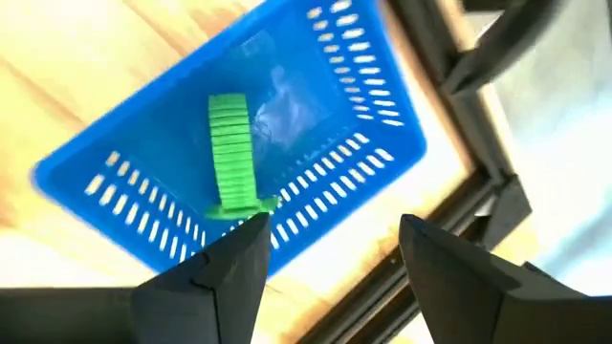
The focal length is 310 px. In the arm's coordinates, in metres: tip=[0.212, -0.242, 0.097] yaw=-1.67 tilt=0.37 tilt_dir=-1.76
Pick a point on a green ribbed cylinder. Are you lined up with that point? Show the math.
Green ribbed cylinder: pixel (229, 153)
Where the gripper would land: (264, 145)
Error right in the picture ≈ -0.026 m
Error up in the picture ≈ 0.009 m (measured parallel to the ground, though from here the point appears below the landing spot)
Picture right, in the arm's axes = (cos(yaw), sin(yaw)) = (cos(-1.67), sin(-1.67)) = (-0.099, -0.995)
Picture up, in the arm's axes = (-sin(yaw), cos(yaw)) = (0.995, -0.099)
Move = error right · picture right + error up · picture up = -0.026 · (-0.099, -0.995) + 0.009 · (0.995, -0.099) = (0.012, 0.025) m
Target = tip + move = (0.212, -0.242) + (0.012, 0.025) = (0.224, -0.217) m
Distance to move = √(0.012² + 0.025²) = 0.028 m
Lined up (within 0.02 m)? 0.028 ≥ 0.02, so no
